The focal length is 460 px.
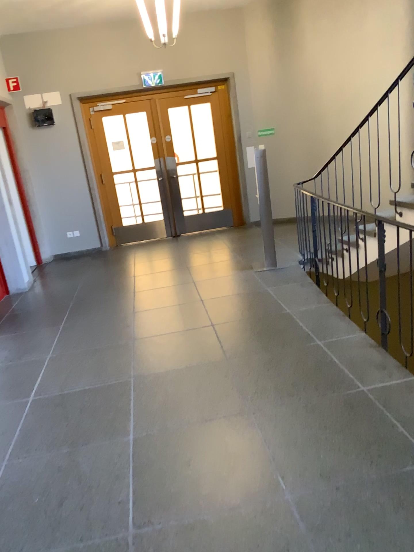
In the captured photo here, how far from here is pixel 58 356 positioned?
3.73m

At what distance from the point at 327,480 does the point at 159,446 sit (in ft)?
2.90

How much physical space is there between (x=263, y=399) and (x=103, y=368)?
1.29 metres

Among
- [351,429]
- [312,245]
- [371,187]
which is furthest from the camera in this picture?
[312,245]

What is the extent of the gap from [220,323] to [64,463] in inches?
73.0

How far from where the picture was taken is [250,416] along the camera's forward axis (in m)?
2.59

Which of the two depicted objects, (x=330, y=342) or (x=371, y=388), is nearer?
(x=371, y=388)

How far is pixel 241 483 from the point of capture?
2.10 metres

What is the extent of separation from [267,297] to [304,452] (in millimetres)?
2229

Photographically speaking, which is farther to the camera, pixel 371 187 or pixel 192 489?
pixel 371 187

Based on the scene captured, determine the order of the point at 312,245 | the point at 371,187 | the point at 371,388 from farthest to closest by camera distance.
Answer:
the point at 312,245 > the point at 371,187 > the point at 371,388

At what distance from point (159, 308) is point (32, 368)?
137cm

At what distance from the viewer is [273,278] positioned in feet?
15.9

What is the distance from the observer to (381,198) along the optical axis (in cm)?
408

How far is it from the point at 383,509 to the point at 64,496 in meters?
1.43

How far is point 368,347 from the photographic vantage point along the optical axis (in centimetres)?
318

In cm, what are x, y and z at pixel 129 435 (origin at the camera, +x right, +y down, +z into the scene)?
(-43, 93, 256)

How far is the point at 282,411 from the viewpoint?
8.51 feet

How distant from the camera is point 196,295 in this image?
473cm

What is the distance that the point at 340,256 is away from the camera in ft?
12.1

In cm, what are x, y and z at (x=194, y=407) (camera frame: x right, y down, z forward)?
(-7, 83, 275)

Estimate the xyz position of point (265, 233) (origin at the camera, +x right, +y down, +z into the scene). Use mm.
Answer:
(631, -395, 4875)

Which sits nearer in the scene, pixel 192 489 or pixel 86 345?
pixel 192 489
